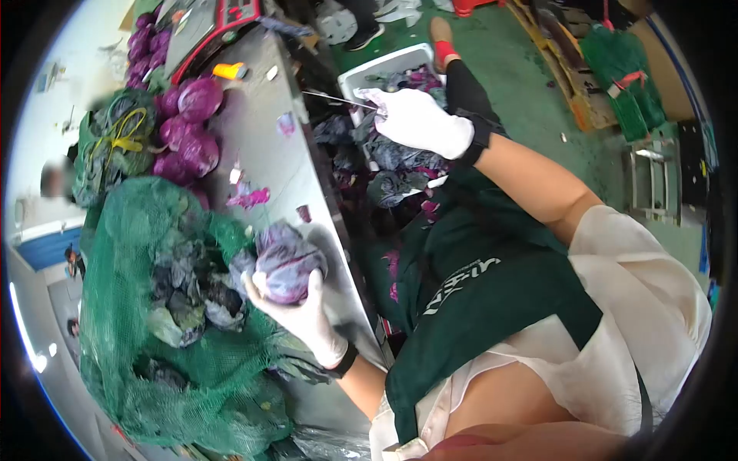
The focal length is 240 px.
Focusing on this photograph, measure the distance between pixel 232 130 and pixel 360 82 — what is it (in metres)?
0.658

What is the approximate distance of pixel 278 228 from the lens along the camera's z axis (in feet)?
1.327

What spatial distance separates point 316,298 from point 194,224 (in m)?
0.351

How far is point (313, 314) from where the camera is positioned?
1.021 ft

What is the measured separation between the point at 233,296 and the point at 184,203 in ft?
0.746

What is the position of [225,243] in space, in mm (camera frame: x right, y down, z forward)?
(-281, 36, 415)

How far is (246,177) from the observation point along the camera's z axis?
0.433 metres

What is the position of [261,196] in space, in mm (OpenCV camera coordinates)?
(-200, -57, 423)

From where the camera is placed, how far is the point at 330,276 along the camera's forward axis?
0.419 meters

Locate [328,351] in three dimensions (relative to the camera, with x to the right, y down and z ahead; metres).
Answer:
(-0.055, 0.188, 0.315)

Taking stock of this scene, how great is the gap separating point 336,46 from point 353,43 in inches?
4.07

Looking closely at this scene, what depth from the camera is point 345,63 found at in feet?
3.826

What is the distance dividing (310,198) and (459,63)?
65.9 centimetres

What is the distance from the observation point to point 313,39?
68.9 centimetres

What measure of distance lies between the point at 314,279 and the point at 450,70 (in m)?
0.765

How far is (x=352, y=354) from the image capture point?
0.339 m

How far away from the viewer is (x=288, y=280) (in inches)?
11.89

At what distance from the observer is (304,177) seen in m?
0.399
